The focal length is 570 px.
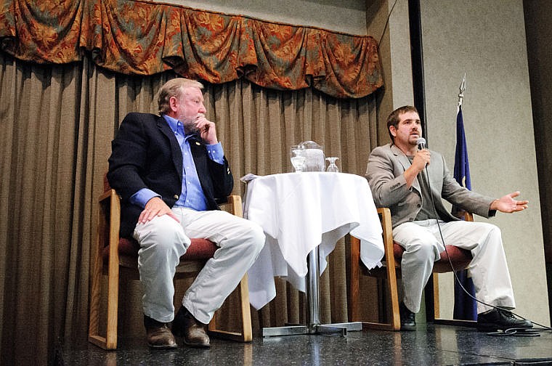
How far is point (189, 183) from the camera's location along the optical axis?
2.43 m

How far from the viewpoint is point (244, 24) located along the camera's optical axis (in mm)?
3518

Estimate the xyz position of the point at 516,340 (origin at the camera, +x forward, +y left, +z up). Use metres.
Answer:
(2.08, -0.88, -0.58)

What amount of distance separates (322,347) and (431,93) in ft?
7.44

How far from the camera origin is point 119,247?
215 cm

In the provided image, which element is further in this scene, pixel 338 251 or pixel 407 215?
pixel 338 251

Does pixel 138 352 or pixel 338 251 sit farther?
pixel 338 251

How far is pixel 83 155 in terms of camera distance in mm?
3143

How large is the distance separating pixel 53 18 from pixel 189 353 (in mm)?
2120

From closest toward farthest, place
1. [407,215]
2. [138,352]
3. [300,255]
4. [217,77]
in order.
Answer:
[138,352], [300,255], [407,215], [217,77]

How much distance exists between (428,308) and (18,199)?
2440 mm

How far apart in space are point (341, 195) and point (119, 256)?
3.12 ft

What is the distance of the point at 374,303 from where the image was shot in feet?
11.7

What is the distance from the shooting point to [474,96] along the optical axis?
3.69m

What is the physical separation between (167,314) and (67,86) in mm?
1694

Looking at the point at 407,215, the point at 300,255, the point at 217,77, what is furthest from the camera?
the point at 217,77

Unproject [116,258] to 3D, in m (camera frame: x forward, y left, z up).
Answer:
(2.11, 0.59, -0.28)

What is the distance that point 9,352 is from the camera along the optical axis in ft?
9.32

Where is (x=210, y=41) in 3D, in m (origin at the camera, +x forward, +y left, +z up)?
(3.42, 0.39, 0.85)

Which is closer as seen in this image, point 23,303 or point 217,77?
point 23,303

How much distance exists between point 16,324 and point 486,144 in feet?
9.60

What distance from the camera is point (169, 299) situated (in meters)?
2.02

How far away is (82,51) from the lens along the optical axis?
10.3ft
